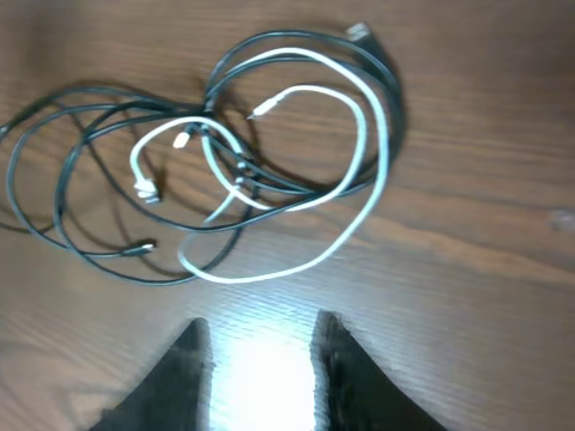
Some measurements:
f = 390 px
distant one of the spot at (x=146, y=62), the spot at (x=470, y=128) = the spot at (x=146, y=62)
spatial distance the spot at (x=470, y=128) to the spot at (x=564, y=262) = 4.1 inches
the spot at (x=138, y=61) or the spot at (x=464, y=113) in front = the spot at (x=464, y=113)
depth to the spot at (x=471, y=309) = 10.8 inches
